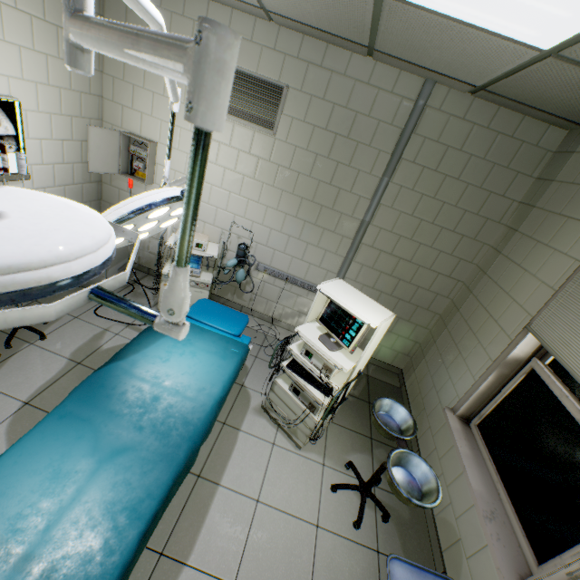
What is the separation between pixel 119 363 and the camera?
187 cm

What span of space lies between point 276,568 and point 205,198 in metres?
3.66

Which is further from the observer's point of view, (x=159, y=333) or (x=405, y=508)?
(x=405, y=508)

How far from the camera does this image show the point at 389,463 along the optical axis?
6.51 feet

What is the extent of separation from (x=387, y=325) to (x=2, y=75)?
384 cm

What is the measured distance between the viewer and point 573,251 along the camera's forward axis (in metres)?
2.18

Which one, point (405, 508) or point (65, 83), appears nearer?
point (405, 508)

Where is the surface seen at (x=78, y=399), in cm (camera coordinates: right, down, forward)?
(-117, 60, 160)

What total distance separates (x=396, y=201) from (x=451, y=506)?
2.92m

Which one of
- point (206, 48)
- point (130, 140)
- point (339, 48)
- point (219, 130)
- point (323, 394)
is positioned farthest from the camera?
point (130, 140)

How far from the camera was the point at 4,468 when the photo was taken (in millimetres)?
1252

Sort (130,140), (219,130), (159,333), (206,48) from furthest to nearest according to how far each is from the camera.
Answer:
(130,140), (159,333), (219,130), (206,48)

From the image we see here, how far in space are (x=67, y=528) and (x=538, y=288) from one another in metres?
3.29

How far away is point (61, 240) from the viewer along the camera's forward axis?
2.15 ft

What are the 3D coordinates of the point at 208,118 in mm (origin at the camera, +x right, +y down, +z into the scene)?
(-124, -262, 442)

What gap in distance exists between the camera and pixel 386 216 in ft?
11.1

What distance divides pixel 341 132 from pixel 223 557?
3.79 m

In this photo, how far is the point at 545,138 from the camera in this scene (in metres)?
2.79

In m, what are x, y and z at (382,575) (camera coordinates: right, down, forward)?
(0.68, 2.09, 2.12)

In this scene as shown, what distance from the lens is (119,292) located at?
382 cm

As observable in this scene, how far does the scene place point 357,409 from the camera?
134 inches

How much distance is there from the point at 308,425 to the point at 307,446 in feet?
1.18

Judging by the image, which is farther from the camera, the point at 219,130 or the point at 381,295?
the point at 381,295
